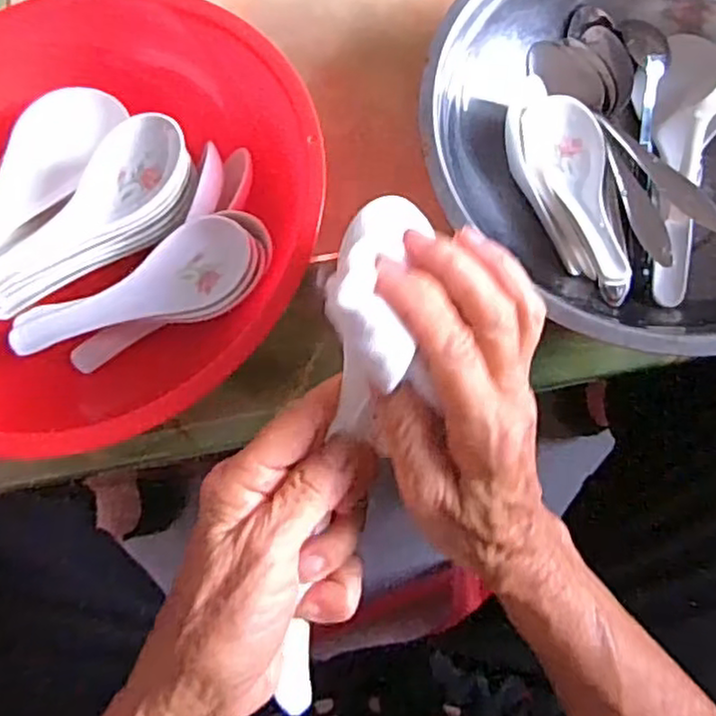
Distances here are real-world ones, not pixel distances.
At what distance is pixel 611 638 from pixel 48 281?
0.32m

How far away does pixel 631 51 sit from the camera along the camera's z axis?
0.40 meters

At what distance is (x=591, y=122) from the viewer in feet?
1.28

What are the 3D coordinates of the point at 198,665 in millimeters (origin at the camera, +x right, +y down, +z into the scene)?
(-51, 96, 273)

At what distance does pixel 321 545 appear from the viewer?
0.32m

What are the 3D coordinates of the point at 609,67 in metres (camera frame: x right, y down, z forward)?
(0.162, -0.188, 0.393)

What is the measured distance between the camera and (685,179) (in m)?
0.36

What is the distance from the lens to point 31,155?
40.0 centimetres

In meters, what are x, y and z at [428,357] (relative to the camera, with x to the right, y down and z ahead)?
(0.028, -0.005, 0.267)

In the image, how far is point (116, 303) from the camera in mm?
387

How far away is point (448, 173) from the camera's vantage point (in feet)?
1.18

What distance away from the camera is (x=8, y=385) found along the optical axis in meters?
0.39

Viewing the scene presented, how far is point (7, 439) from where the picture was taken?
0.36 m
